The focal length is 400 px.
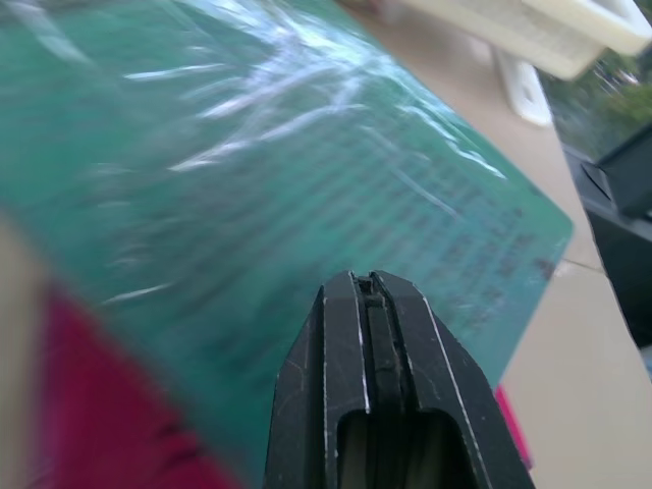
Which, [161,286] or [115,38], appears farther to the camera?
[115,38]

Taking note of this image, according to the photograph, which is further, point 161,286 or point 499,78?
point 499,78

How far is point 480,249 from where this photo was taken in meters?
0.151

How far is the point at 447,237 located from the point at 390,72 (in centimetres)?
9.0

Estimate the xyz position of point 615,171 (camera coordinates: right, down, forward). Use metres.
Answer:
(0.662, -0.157, 0.881)

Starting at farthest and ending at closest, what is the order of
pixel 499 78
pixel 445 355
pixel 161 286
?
pixel 499 78
pixel 161 286
pixel 445 355

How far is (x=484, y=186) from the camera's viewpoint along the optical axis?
171 mm

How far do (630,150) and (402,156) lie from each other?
97.8 cm

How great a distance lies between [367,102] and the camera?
0.547ft

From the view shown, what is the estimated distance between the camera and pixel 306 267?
11.6cm

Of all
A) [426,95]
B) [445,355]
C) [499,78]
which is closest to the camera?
[445,355]

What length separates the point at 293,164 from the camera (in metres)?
0.133

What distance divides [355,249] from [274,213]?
0.028 m

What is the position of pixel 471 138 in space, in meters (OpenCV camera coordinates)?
(0.072, -0.050, 0.189)

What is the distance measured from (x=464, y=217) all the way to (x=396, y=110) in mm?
55

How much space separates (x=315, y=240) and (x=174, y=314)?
0.047 metres

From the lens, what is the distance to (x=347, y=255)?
126mm

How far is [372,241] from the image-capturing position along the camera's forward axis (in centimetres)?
13.2

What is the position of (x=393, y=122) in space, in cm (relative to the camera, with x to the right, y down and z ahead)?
(3.1, -5.0, 16.8)

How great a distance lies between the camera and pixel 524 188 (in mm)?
186

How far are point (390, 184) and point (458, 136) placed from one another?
0.195ft

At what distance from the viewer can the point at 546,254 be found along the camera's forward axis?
0.167 meters
